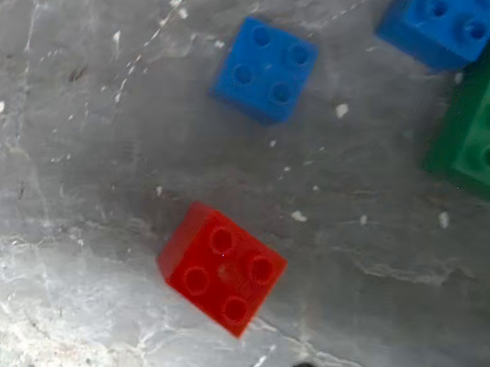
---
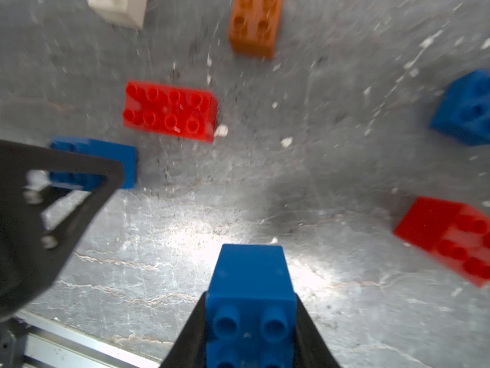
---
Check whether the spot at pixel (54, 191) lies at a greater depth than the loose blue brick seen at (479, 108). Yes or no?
Yes
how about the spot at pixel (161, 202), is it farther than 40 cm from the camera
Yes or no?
No
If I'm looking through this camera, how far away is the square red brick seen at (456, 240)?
10.8 cm
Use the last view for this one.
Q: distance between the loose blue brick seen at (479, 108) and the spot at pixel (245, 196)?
15.4 cm
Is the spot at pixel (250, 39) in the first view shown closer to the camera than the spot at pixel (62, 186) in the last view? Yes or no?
No
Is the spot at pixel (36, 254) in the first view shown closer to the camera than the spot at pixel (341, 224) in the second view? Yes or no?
No
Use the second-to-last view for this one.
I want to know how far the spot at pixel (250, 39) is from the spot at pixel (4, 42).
11.1 cm
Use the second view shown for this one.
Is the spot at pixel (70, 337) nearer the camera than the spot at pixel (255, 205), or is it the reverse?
The spot at pixel (255, 205)
